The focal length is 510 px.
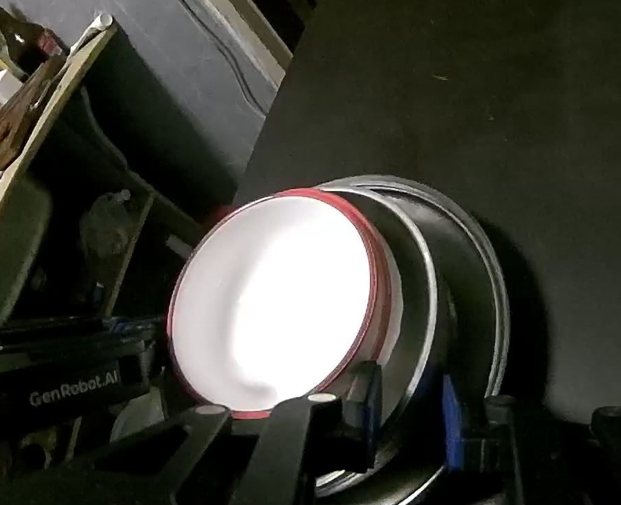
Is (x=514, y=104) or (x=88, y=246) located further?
(x=88, y=246)

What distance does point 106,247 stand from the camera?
1.177 metres

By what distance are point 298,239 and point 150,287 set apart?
1208 millimetres

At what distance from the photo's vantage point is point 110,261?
3.833ft

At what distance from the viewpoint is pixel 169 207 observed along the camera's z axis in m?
1.273

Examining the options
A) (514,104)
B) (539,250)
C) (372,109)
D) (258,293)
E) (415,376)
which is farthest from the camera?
(372,109)

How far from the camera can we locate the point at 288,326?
16.8 cm

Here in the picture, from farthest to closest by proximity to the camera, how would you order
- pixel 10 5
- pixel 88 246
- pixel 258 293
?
pixel 88 246
pixel 10 5
pixel 258 293

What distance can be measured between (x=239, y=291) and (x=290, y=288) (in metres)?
0.021

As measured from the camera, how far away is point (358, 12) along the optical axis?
1.344 feet

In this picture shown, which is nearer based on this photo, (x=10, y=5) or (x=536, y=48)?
(x=536, y=48)

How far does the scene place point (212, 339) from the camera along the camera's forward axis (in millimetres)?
176

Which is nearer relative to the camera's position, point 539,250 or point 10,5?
point 539,250

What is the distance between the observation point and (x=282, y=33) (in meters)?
0.988

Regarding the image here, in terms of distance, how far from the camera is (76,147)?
3.544ft

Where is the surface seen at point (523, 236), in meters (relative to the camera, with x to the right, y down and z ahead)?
(0.098, -0.008, 0.224)

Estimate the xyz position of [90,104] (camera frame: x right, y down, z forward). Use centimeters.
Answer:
(-50.8, -32.4, 105.9)

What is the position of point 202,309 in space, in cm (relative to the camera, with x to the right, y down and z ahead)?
(-3.9, 2.0, 18.2)

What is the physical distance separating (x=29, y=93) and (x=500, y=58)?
92.4cm

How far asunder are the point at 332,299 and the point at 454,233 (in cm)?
5.8

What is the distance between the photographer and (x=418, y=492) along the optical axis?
6.10 inches

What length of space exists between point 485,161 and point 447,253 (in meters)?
0.096

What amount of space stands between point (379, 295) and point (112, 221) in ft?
3.758
